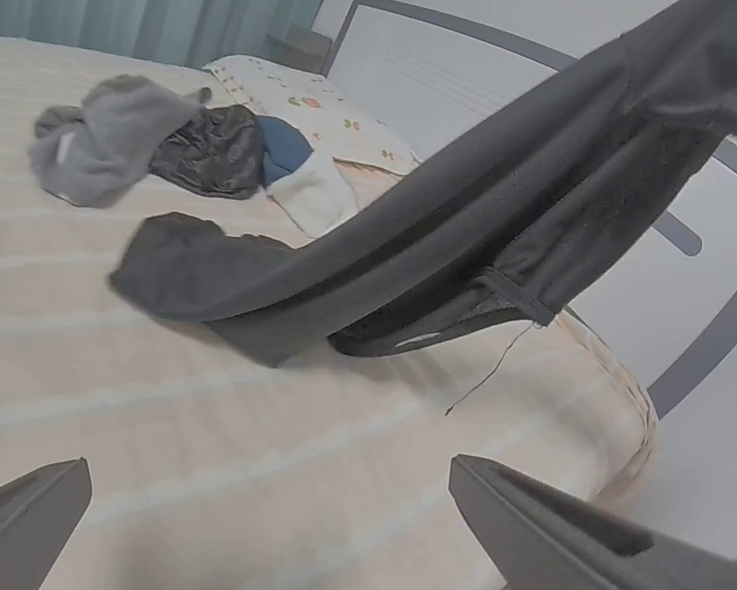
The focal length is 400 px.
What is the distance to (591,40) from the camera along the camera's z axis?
2.371 feet

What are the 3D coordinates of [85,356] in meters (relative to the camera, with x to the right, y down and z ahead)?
(-0.203, 0.048, 0.237)

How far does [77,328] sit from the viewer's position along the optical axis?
0.818ft

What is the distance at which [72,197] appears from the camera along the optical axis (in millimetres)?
338

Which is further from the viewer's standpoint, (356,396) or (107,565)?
(356,396)

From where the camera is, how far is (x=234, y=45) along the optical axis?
56.60 inches

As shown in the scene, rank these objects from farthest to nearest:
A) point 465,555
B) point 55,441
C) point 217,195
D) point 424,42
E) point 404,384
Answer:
point 424,42 → point 217,195 → point 404,384 → point 465,555 → point 55,441

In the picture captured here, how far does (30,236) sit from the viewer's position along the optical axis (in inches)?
11.03

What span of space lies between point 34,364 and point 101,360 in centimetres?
4.9

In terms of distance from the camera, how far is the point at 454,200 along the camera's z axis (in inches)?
8.81

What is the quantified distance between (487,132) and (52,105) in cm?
69.5

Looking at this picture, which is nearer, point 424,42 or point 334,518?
point 334,518

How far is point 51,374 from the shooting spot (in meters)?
0.212

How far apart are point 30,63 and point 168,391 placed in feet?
2.981

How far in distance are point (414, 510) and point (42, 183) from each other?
0.491 m

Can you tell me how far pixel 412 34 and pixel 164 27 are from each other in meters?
0.924

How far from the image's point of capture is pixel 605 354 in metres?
0.710

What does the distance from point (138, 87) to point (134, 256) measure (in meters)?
0.253

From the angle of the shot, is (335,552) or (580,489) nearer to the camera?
(335,552)

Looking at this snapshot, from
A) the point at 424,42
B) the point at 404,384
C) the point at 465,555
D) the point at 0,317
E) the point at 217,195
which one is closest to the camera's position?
the point at 0,317

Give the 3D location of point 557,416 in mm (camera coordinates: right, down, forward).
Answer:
(249, 155, 499)

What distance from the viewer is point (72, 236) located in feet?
1.018

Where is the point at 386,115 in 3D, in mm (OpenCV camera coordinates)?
(69, -541, 1146)
